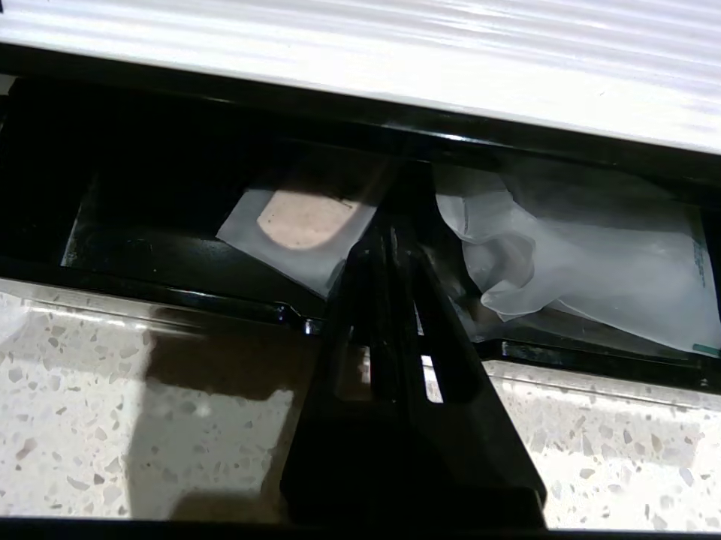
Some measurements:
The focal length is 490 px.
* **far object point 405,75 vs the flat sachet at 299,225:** flat sachet at 299,225
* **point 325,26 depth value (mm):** 107
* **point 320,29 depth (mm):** 107
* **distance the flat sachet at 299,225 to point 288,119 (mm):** 45
